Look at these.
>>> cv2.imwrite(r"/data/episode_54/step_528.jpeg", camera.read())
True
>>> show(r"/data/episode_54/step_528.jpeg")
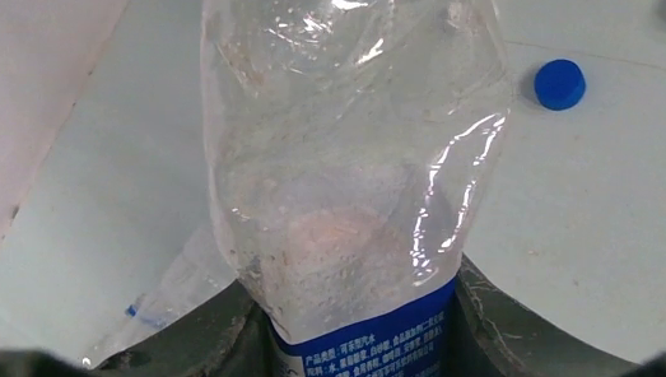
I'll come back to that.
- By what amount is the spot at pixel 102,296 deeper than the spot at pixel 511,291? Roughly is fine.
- About 19 cm.
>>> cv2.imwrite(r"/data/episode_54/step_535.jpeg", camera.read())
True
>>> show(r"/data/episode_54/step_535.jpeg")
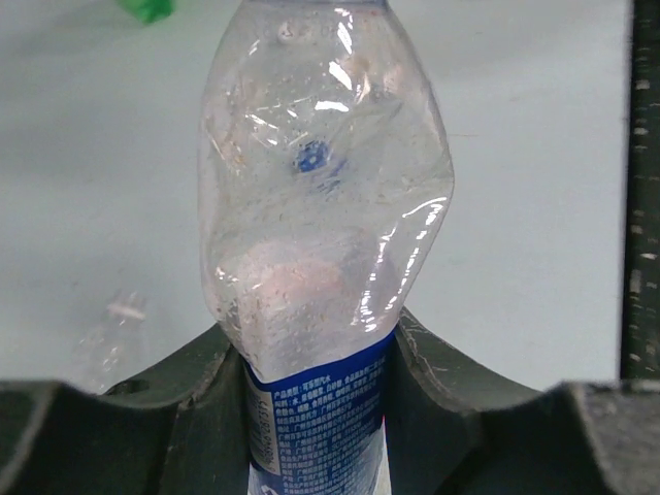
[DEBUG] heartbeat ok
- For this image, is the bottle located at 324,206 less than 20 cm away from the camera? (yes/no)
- Yes.
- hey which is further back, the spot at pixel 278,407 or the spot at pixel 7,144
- The spot at pixel 7,144.
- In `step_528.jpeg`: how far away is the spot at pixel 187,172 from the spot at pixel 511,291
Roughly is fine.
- About 30 cm.
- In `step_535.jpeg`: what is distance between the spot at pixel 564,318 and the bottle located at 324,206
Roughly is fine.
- About 25 cm.
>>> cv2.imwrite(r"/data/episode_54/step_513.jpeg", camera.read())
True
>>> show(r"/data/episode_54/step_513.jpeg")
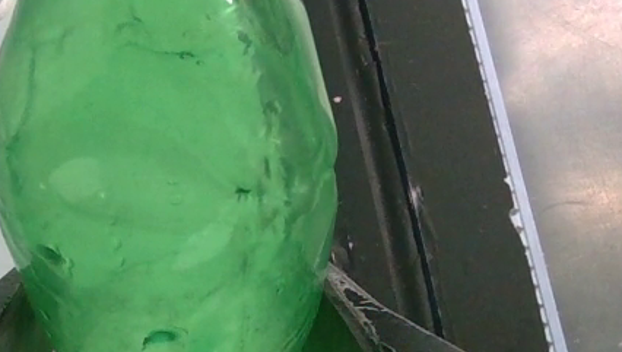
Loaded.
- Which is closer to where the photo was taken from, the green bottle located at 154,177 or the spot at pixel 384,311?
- The green bottle located at 154,177.
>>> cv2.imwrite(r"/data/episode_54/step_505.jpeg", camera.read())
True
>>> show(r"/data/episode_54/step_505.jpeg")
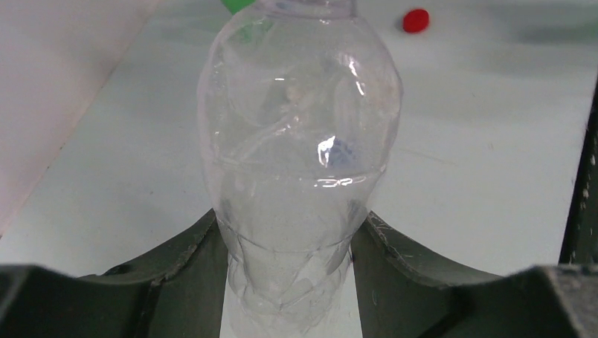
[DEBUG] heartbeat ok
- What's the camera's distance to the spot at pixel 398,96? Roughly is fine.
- About 37 cm.
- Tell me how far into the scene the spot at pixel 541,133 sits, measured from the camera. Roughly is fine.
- About 31 cm.
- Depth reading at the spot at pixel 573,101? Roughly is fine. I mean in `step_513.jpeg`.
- About 41 cm.
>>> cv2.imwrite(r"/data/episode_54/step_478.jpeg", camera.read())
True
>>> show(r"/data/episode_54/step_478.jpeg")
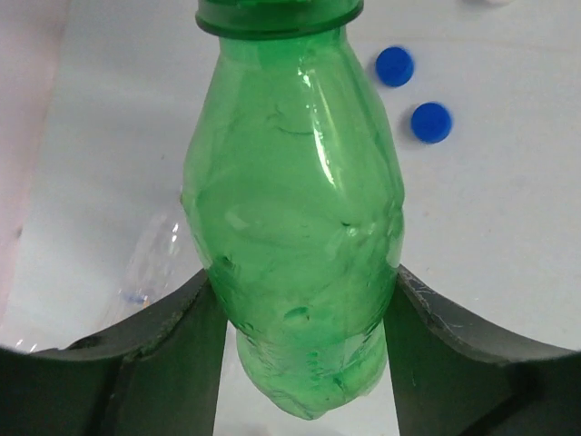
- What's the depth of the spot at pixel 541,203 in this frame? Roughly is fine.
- About 26 cm.
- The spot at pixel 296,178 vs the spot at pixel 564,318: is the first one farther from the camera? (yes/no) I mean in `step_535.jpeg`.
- No.
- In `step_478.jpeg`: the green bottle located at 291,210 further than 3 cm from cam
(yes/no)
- Yes.
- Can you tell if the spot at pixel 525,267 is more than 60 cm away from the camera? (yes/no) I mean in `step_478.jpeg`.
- No.
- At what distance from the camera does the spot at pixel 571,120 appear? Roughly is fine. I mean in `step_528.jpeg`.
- About 32 cm.
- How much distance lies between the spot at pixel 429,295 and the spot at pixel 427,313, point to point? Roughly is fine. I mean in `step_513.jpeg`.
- About 1 cm.
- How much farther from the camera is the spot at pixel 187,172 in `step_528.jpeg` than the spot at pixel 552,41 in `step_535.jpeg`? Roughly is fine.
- 17 cm.
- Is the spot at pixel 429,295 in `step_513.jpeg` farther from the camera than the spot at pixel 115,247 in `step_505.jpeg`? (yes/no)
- No.
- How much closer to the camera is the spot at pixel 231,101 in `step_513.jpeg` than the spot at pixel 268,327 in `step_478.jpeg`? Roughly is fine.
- 2 cm.
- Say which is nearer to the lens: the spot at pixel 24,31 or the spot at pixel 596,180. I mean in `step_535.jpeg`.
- The spot at pixel 596,180.
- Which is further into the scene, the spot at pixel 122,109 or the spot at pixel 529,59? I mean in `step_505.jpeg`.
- The spot at pixel 122,109.
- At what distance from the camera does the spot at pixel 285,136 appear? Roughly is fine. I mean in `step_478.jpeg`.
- About 8 cm.
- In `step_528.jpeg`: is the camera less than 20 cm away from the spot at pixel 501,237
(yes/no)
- No.
